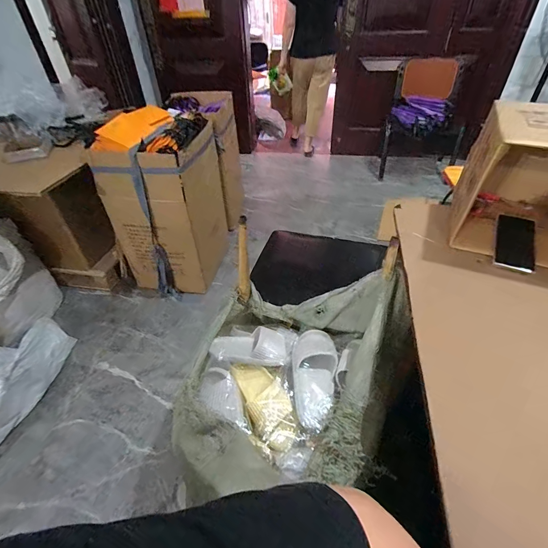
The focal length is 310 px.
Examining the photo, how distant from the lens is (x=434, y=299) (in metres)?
0.73

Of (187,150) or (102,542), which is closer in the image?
(102,542)

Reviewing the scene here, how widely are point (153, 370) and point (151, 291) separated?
42.9 centimetres

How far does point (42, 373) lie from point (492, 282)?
59.23 inches

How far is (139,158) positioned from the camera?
1.11 m

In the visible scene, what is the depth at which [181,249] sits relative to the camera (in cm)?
143.7

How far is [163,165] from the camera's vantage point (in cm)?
113.9

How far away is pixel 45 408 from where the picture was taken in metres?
1.19

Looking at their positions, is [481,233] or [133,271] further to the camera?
[133,271]

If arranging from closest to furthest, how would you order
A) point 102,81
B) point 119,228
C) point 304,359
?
point 304,359
point 119,228
point 102,81

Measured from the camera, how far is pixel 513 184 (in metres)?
0.84

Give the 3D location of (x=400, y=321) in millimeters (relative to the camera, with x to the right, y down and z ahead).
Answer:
(295, 112, 717)

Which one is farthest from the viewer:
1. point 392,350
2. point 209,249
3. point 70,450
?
point 209,249

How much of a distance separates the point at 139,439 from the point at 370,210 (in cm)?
189.7

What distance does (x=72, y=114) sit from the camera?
1388mm

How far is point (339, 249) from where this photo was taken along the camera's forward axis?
1.08 m

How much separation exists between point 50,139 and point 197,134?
2.176 feet

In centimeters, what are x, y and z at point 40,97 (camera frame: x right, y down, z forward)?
(-115.9, -87.7, 152.5)

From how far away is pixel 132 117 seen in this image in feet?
4.21

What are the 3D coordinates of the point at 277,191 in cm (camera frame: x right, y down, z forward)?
(2.6, -63.1, 233.8)

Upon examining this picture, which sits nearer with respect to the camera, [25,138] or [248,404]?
[248,404]

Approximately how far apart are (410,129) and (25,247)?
2583 mm

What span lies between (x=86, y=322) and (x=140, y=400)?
0.53 meters
